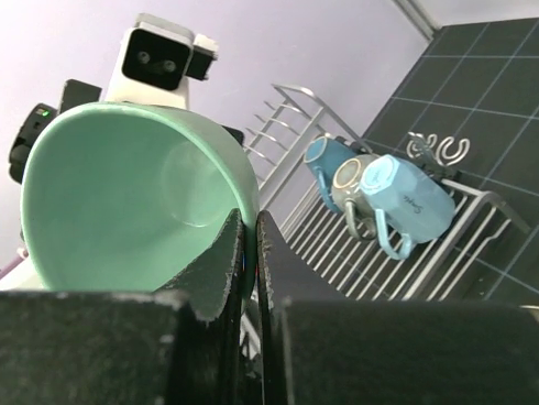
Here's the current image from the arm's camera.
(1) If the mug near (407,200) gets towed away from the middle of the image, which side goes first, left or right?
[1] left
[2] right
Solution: [2]
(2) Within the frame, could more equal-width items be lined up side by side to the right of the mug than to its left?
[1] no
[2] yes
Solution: [1]
